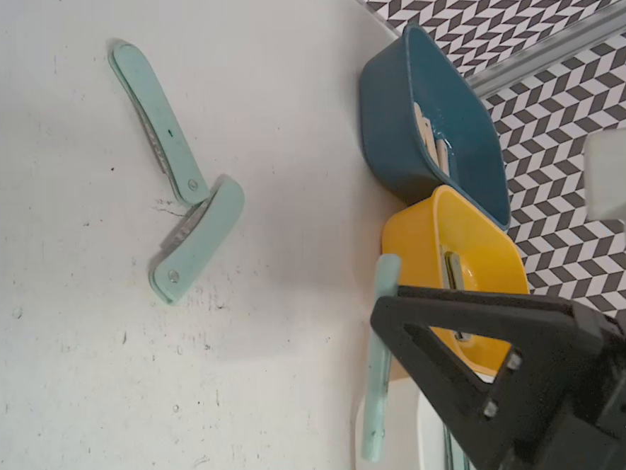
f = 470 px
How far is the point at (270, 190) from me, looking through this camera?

About 37.9 centimeters.

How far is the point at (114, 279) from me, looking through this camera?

About 25.0 centimeters.

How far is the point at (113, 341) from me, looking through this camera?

About 24.1 centimeters.

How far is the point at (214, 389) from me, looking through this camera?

About 28.6 centimeters.

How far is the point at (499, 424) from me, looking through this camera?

About 19.4 centimeters.

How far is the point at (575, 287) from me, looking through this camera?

About 79.3 centimeters.

